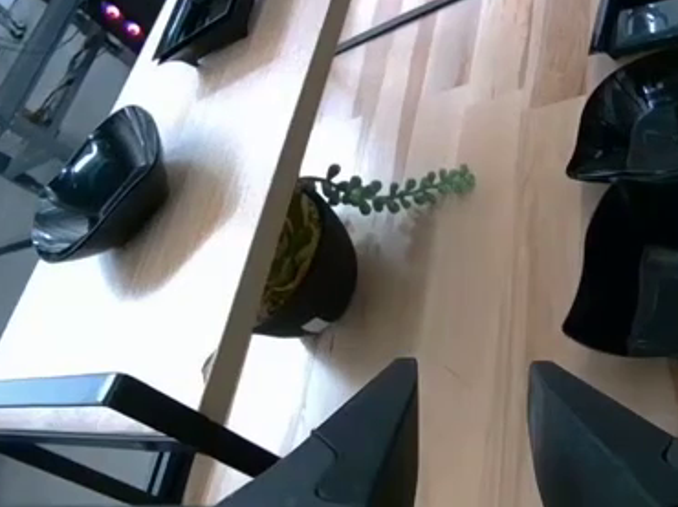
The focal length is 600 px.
What is the distance between the camera and the dark pot at x=303, y=255? No need to be exact. Approx. 36 cm.
To get my fingers lined up with the dark pot at x=303, y=255, which way and how far do I move sideways? No need to be exact. 9 cm to the left.
